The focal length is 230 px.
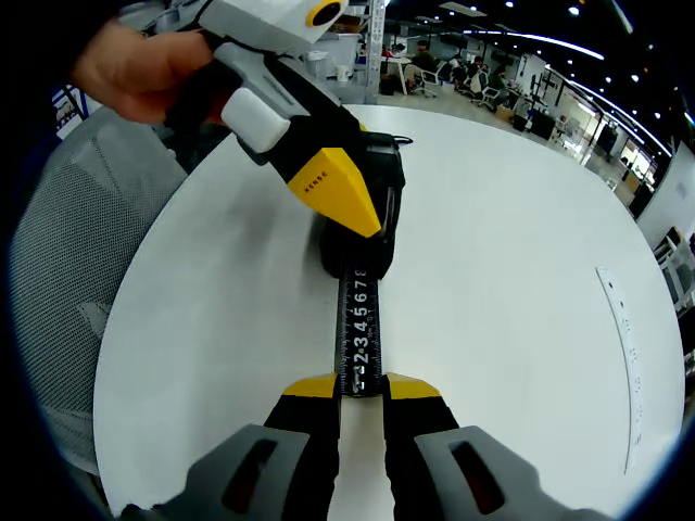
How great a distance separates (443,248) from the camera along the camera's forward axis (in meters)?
0.19

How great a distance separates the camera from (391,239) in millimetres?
142

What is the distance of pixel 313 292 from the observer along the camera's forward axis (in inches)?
6.37

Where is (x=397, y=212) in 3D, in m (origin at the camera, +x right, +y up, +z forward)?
(0.025, 0.032, 0.132)

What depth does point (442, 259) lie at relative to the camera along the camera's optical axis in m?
0.18

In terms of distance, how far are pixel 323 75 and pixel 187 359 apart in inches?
45.45

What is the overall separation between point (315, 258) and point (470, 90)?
5651 millimetres

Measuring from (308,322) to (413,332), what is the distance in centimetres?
7.0

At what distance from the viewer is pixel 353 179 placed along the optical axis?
104 millimetres

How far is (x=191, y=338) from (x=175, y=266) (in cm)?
8.1

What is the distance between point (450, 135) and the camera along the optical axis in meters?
0.35

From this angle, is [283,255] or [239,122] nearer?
[239,122]

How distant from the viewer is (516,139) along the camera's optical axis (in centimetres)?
40.4

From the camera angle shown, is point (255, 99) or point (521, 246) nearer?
point (255, 99)

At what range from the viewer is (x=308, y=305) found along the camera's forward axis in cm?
15.6

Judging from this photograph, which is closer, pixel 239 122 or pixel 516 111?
pixel 239 122

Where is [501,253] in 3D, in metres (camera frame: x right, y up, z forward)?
(0.137, 0.012, 0.188)

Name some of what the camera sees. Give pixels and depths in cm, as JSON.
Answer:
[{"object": "case", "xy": [389, 179], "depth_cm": 12.1}, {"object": "blade", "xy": [358, 320], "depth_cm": 12.7}]
